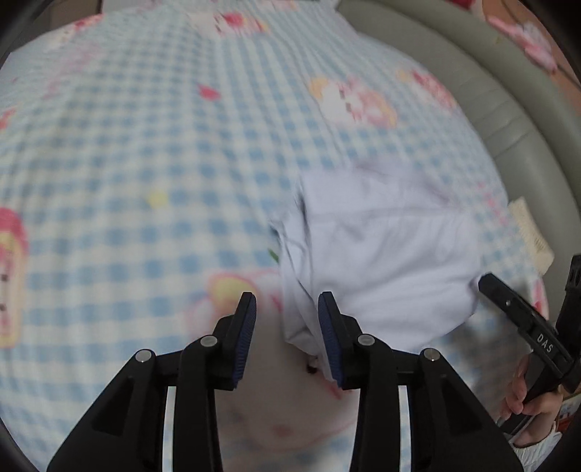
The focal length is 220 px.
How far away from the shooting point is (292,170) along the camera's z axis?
251 mm

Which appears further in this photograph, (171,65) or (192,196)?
(171,65)

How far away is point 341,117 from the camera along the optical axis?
0.294 meters

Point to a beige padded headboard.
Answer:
[508, 120]

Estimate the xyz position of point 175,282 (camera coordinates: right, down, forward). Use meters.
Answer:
(-0.086, 0.033, 0.159)

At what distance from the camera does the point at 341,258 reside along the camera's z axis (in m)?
0.161

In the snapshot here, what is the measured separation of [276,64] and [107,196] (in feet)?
1.140

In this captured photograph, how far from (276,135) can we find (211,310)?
0.718 feet

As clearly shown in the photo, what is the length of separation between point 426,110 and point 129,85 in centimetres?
53.3

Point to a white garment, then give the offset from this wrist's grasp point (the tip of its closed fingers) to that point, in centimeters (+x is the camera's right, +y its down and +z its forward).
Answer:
(381, 261), offset (7.4, -1.8, 2.9)

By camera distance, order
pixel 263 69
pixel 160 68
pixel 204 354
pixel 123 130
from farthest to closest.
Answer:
pixel 263 69, pixel 160 68, pixel 123 130, pixel 204 354

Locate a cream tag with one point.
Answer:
(530,232)

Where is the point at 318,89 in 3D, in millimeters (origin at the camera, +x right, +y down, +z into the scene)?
(54, -251, 309)

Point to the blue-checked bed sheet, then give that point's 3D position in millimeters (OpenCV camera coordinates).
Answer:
(145, 145), at (-153, -104, 194)

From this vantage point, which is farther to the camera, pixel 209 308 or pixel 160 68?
pixel 160 68

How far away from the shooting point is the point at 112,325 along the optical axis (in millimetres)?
123

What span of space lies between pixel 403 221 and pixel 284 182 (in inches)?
5.30

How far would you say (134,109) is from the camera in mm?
198

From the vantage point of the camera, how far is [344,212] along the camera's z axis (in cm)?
16.8

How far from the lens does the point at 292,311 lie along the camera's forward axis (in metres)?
0.162

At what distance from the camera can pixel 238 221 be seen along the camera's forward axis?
20.4cm
